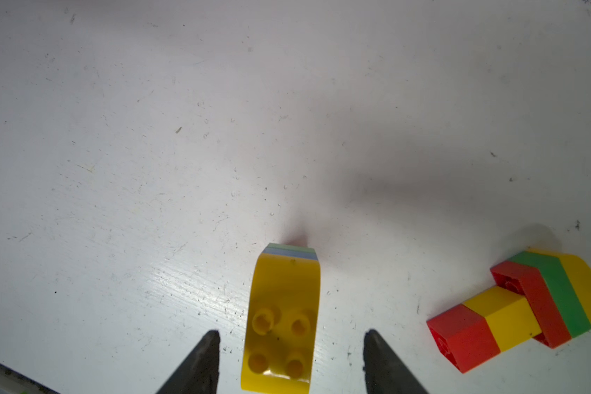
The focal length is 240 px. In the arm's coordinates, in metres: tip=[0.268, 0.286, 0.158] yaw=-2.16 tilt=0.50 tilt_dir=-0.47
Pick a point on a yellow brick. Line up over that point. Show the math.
Yellow brick: pixel (505, 309)
Where the gripper would land: (294, 332)
Error right in the picture ≈ 0.176 m
Error up in the picture ≈ -0.026 m (as if seen from straight overhead; perspective puts the point's pixel above the landing spot)
Picture right, in the arm's axes = (cos(yaw), sin(yaw)) = (cos(-2.16), sin(-2.16)) = (-0.556, -0.831)
Picture up, in the arm's axes = (-sin(yaw), cos(yaw)) = (0.831, -0.556)
Move = error right · picture right + error up · picture up = 0.176 · (-0.556, -0.831) + (-0.026) · (0.831, -0.556) = (-0.119, -0.132) m
Target = tip + move = (0.268, 0.286) + (-0.119, -0.132) = (0.149, 0.154) m
Length of the move = √((-0.119)² + (-0.132)²) = 0.178 m
Lined up before the move (within 0.02 m)? 0.178 ≥ 0.02, so no
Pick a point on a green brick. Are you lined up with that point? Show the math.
Green brick: pixel (550, 266)
Where the gripper would land: (294, 332)
Error right in the picture ≈ 0.214 m
Error up in the picture ≈ 0.009 m
Picture right, in the arm's axes = (cos(yaw), sin(yaw)) = (cos(-2.16), sin(-2.16)) = (-0.556, -0.831)
Picture up, in the arm's axes = (-sin(yaw), cos(yaw)) = (0.831, -0.556)
Move = error right · picture right + error up · picture up = 0.214 · (-0.556, -0.831) + 0.009 · (0.831, -0.556) = (-0.112, -0.183) m
Target = tip + move = (0.268, 0.286) + (-0.112, -0.183) = (0.156, 0.103) m
Length of the move = √((-0.112)² + (-0.183)²) = 0.215 m
Lined up (within 0.02 m)? 0.215 ≥ 0.02, so no
